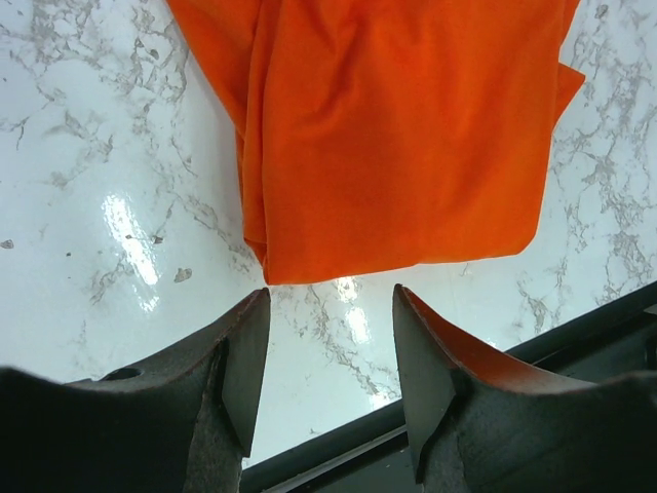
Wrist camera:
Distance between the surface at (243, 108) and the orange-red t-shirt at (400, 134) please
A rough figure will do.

8 cm

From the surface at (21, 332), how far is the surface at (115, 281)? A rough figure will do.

5 cm

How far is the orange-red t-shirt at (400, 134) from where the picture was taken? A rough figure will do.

21 cm

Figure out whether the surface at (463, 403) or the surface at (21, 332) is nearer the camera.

the surface at (463, 403)

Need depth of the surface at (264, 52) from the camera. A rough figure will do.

19 cm

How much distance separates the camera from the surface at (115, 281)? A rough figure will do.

22 cm

